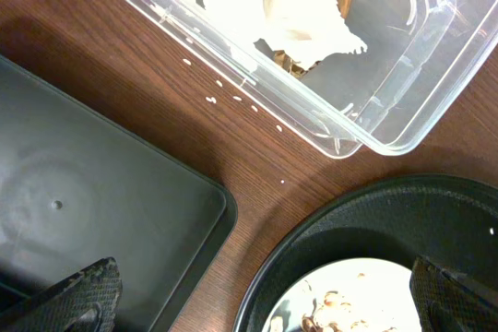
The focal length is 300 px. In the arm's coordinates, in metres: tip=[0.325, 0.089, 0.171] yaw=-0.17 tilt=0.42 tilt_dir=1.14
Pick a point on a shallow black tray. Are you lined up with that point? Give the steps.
Shallow black tray: at (74, 184)
Where the gripper would land: (243, 192)
Offset right in the image: about -0.145 m
Offset up in the image: about 0.008 m
Image right, in the arm's axes = (cos(yaw), sin(yaw)) = (cos(-0.17), sin(-0.17)) = (0.986, -0.169)
Image up, in the arm's axes = (-sin(yaw), cos(yaw)) = (0.169, 0.986)
Move = offset right * image right + offset up * image up = -0.145 * (0.986, -0.169) + 0.008 * (0.169, 0.986) = (-0.142, 0.032) m
Target = tip + move = (0.325, 0.089) + (-0.142, 0.032) = (0.183, 0.121) m
Distance to move = sqrt((-0.142)^2 + 0.032^2) = 0.146 m
Lined up (within 0.02 m)? 0.146 >= 0.02, so no
